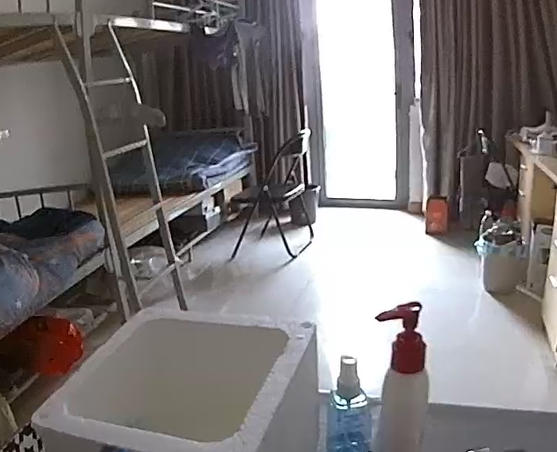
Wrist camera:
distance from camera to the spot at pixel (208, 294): 8.4 feet
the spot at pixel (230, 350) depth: 1.3 feet
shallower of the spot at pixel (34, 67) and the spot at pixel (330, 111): the spot at pixel (34, 67)
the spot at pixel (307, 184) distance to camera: 12.2 feet
